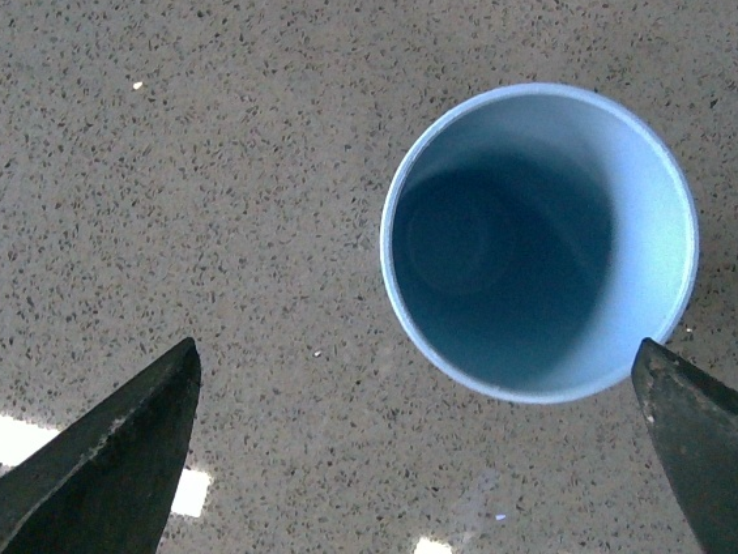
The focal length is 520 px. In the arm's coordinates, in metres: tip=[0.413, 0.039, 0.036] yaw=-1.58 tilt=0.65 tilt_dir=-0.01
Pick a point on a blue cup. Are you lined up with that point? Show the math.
Blue cup: pixel (502, 285)
Spot straight below the gripper: (377, 333)
Offset right in the picture ~ 0.053 m
Offset up in the picture ~ 0.021 m
Picture right, in the arm's axes = (cos(yaw), sin(yaw)) = (cos(-1.58), sin(-1.58)) = (-0.009, -1.000)
Picture up, in the arm's axes = (-sin(yaw), cos(yaw)) = (1.000, -0.009)
Move = offset right * picture right + offset up * picture up = 0.053 * (-0.009, -1.000) + 0.021 * (1.000, -0.009) = (0.021, -0.053) m
Target = tip + move = (0.413, 0.039) + (0.021, -0.053) = (0.434, -0.014) m
Distance to move = sqrt(0.021**2 + (-0.053)**2) = 0.057 m
Lined up (within 0.02 m)? 0.057 >= 0.02, so no
